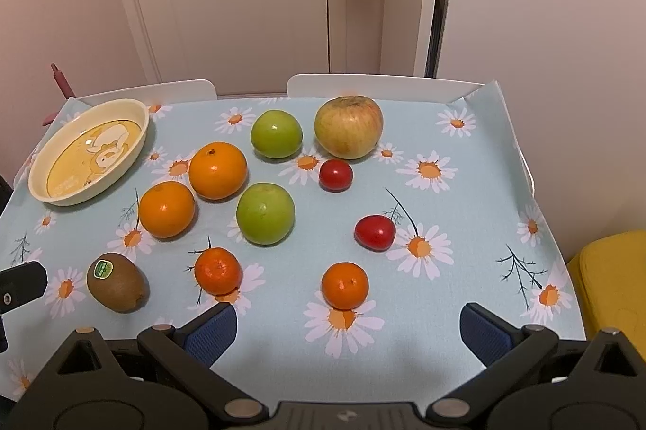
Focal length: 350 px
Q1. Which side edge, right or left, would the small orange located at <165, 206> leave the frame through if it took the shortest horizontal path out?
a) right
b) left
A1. b

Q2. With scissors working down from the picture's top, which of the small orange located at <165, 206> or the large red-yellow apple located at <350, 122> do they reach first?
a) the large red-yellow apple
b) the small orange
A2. a

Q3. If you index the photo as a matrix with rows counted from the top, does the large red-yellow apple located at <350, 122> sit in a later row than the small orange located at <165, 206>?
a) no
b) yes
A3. a

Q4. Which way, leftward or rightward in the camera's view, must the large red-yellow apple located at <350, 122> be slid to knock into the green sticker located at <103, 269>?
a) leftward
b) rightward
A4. a

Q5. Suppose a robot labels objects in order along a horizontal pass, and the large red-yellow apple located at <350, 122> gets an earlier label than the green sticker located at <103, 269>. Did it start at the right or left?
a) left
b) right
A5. b

